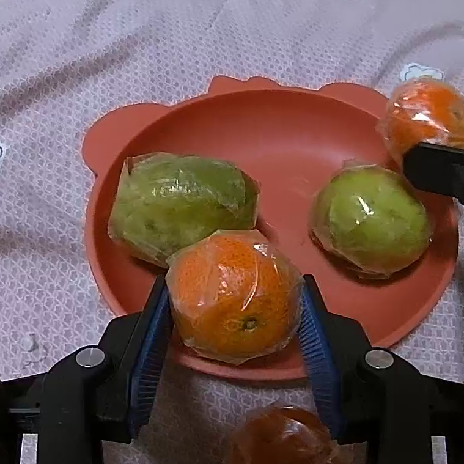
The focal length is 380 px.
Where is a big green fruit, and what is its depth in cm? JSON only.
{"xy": [367, 216], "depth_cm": 13.2}
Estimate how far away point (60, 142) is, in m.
0.163
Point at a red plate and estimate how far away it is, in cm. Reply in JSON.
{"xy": [288, 139], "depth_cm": 18.3}
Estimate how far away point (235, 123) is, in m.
0.181
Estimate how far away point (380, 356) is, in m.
0.077
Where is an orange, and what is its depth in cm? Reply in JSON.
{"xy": [234, 291], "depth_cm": 9.7}
